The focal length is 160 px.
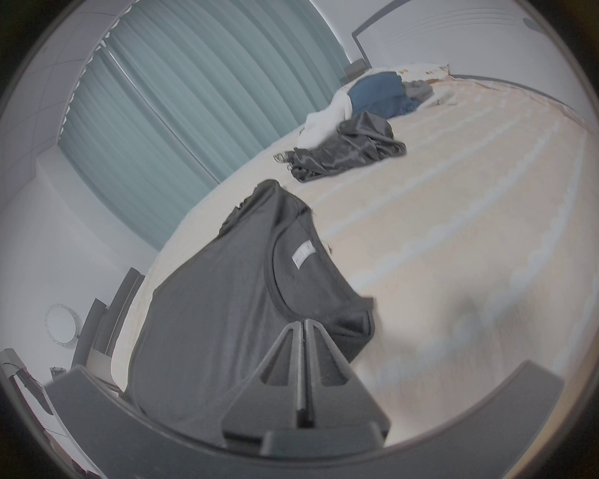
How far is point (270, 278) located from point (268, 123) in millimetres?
1577

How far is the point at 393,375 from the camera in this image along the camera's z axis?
0.078 metres

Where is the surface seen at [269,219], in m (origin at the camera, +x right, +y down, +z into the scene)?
(-0.052, -0.035, 0.283)

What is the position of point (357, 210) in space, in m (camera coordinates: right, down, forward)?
(0.072, -0.037, 0.195)

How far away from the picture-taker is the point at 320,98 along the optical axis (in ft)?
3.908

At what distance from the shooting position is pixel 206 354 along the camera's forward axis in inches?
6.52

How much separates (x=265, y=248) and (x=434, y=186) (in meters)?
0.234

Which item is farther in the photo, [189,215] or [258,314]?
[189,215]

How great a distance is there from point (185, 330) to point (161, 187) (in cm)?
202.6

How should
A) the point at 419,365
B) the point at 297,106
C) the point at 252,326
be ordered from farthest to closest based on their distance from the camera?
the point at 297,106, the point at 252,326, the point at 419,365

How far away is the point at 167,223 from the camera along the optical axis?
5.864 ft

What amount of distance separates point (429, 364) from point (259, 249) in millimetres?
239

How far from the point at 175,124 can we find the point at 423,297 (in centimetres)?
200.4

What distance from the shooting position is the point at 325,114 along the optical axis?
29.5 centimetres

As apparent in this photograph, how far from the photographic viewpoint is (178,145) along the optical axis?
1.247m

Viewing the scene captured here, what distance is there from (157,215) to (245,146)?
1.476 metres

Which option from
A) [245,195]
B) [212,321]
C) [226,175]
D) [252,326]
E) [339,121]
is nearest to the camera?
[252,326]

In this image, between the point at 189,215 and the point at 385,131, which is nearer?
the point at 385,131

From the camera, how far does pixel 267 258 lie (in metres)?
0.215

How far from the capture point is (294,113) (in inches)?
49.48

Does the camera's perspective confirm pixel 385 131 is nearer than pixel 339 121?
Yes

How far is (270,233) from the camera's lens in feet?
0.799

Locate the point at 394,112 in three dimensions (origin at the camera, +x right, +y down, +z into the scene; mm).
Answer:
(248, -331, 317)
